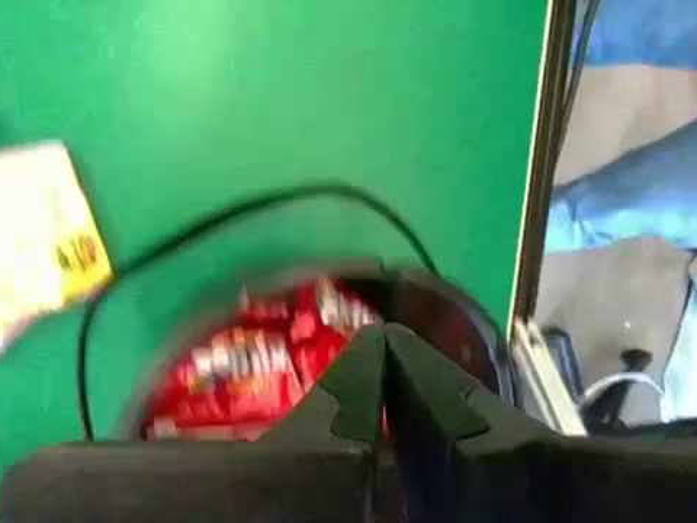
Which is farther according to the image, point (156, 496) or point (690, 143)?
point (690, 143)

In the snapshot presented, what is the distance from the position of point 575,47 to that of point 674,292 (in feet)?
5.239

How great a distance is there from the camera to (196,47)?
0.861ft

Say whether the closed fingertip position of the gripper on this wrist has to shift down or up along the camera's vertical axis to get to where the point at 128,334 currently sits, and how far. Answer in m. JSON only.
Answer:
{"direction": "down", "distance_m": 0.023}

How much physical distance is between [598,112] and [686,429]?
106.6 cm

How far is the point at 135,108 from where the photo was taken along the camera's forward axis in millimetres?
257

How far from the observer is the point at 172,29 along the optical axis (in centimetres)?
25.6

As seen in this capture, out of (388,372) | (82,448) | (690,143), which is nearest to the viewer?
(82,448)

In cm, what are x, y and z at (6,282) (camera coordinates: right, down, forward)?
(-17.4, 1.1, 23.5)

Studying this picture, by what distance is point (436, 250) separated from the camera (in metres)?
0.340

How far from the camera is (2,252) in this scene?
23.3 centimetres

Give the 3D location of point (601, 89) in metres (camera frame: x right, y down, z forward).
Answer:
(0.688, -0.468, 1.281)

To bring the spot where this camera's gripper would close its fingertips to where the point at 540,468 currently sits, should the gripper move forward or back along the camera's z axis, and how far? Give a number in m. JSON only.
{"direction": "back", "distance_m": 0.070}

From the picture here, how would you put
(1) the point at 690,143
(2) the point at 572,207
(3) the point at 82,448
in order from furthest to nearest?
(2) the point at 572,207
(1) the point at 690,143
(3) the point at 82,448

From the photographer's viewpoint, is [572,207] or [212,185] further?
[572,207]

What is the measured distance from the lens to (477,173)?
34.2cm

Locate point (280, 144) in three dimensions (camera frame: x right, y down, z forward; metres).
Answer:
(-0.041, -0.071, 0.288)

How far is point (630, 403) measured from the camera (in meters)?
1.533

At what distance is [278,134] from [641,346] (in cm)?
171.6

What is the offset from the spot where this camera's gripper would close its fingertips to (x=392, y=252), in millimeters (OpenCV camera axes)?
(22, -27, 219)

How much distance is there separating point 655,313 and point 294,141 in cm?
170.7

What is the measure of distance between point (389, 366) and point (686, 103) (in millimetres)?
1725

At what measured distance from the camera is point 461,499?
57 mm

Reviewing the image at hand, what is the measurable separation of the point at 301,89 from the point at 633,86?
137.9 centimetres

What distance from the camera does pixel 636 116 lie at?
1344mm

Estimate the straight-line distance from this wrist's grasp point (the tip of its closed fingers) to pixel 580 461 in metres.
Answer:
0.075
